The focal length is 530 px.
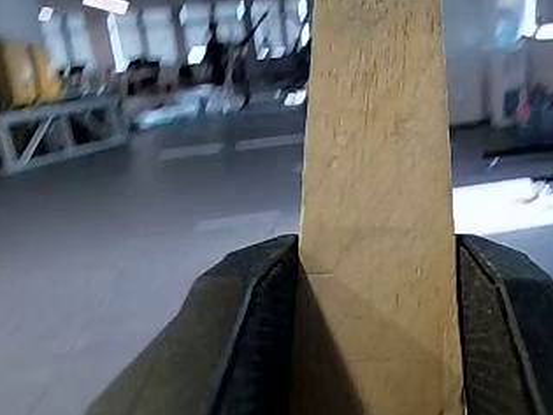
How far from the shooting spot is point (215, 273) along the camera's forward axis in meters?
0.081

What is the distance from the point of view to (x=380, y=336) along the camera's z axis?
3.35 inches

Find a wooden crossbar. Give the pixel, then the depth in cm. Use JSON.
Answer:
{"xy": [381, 185], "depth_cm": 9.6}

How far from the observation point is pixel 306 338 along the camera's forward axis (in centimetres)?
8.7

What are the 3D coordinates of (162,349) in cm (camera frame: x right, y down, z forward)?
(-1.3, 1.7, 6.8)

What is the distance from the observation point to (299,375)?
8.5 cm

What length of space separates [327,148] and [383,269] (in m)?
0.027

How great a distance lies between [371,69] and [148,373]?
72mm

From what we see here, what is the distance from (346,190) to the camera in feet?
0.320

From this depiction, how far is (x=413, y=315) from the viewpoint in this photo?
0.085 metres

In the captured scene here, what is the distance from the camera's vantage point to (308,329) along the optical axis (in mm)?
88

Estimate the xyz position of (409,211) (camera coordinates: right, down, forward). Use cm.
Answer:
(2.4, 0.1, 9.3)

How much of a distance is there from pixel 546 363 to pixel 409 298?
3.1cm

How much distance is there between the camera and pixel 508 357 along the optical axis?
61 mm
